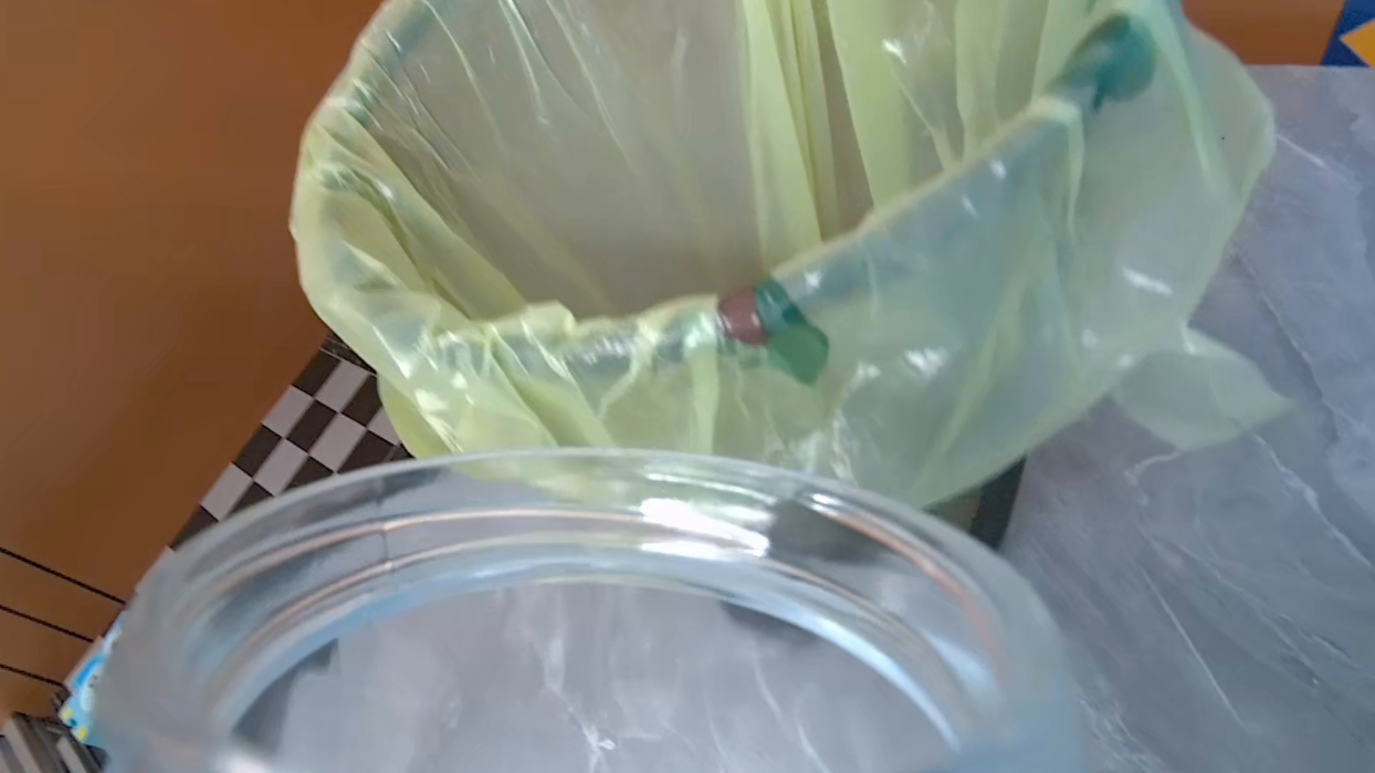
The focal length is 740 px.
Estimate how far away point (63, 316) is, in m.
0.541
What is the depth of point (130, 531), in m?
0.619
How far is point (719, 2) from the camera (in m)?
0.299
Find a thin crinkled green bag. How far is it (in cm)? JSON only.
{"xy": [788, 155], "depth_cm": 32.3}
